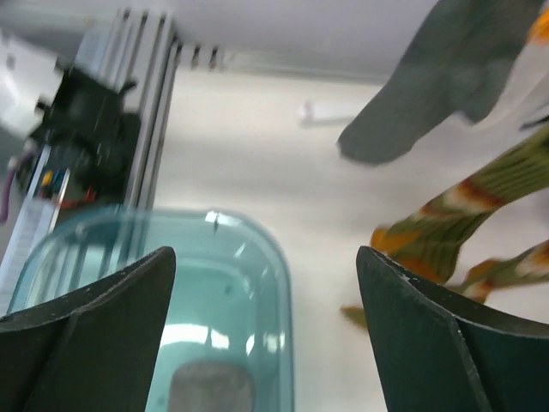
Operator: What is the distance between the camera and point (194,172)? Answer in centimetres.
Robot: 46.1 centimeters
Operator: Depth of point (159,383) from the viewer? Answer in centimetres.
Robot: 35.5 centimeters
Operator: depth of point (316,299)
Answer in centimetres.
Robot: 40.8 centimeters
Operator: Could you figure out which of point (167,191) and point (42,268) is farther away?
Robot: Point (167,191)
